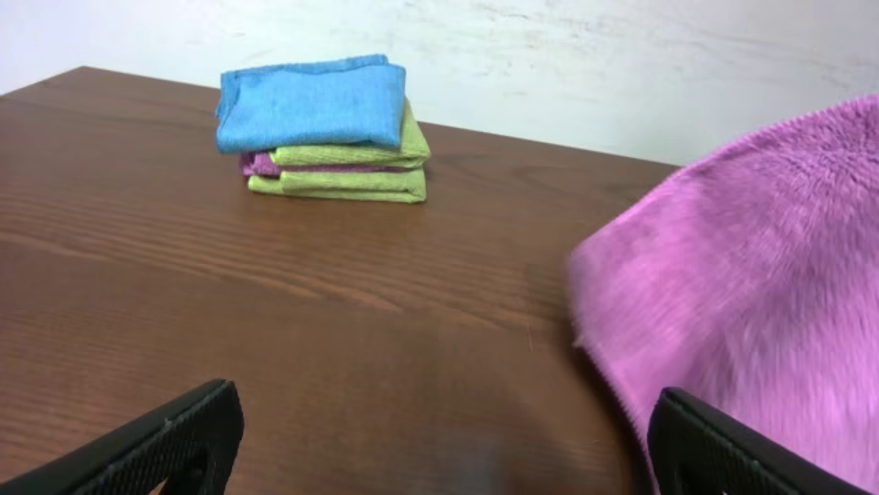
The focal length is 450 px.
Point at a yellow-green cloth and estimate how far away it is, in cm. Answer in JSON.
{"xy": [377, 186], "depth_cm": 42.9}
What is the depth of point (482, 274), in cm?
37.4
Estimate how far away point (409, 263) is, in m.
0.37
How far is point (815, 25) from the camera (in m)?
0.53
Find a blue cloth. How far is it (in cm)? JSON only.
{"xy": [324, 102], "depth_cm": 40.8}
